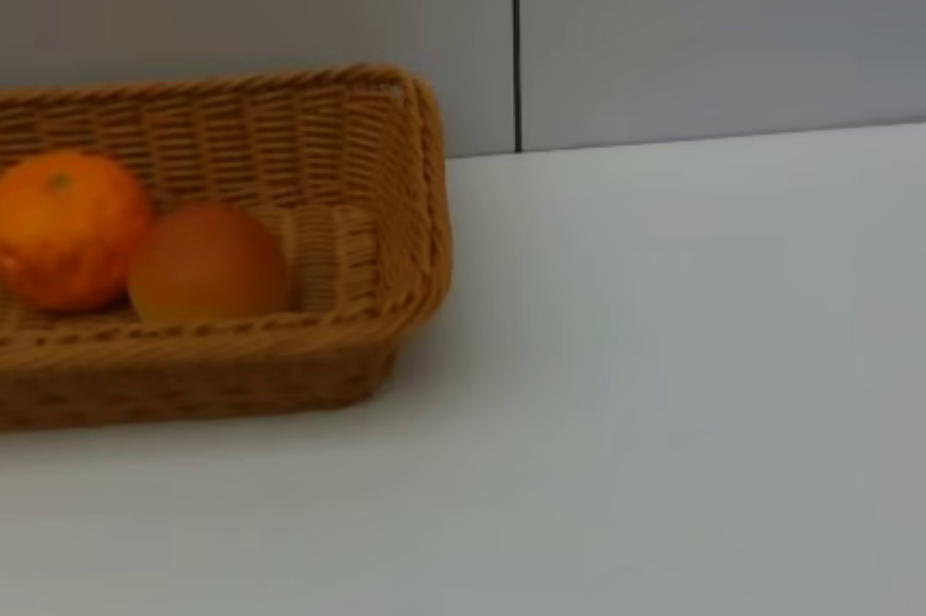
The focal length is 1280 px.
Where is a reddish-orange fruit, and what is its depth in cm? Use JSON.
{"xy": [212, 264], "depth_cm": 52.9}
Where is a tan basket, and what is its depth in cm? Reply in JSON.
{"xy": [84, 373], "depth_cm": 50.5}
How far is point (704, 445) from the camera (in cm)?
52.3
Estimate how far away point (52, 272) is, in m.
0.554
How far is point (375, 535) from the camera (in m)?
0.503
